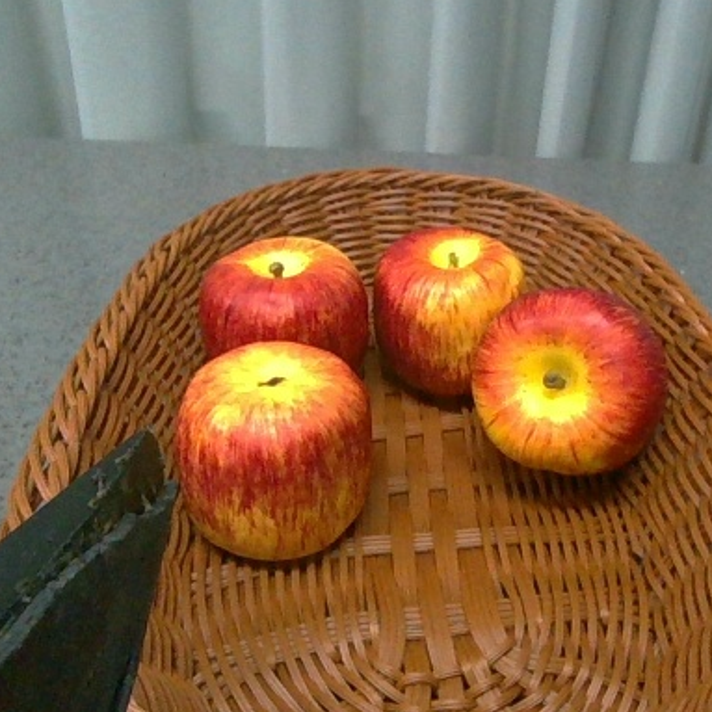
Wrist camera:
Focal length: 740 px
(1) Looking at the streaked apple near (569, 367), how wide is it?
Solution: My estimate is 0.068 meters.
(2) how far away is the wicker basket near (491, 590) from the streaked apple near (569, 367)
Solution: About 0.081 meters apart.
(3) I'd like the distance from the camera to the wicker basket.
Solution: The depth is 0.251 meters.
